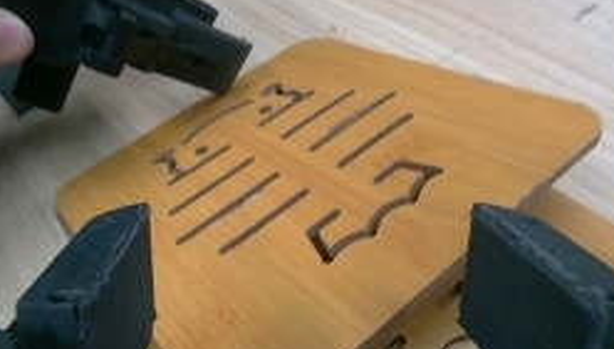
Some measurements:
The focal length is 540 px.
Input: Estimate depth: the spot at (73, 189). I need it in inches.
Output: About 8.0 in.
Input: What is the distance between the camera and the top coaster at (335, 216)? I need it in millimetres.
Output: About 159 mm.
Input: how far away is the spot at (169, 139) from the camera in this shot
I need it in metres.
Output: About 0.214 m.
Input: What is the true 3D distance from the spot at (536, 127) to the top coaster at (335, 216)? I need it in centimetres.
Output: About 6.7 cm.
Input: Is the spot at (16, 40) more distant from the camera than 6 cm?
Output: Yes.
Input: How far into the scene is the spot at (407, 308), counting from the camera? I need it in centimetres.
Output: About 13.2 cm.
